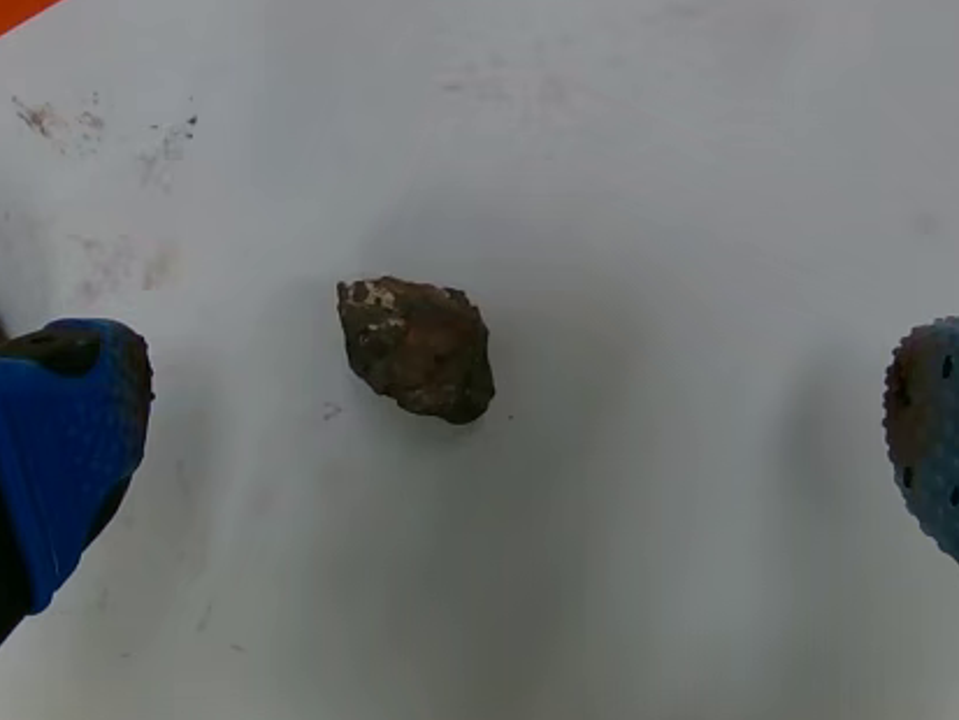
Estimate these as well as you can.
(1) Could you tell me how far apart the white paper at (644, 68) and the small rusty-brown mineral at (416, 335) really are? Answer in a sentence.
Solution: My estimate is 2.1 inches.
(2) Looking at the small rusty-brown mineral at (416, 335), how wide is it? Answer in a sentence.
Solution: It measures about 0.8 inches.
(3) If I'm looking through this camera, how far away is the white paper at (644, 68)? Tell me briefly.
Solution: Close to 5.3 inches.
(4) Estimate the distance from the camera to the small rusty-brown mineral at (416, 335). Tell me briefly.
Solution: About 5.2 inches.
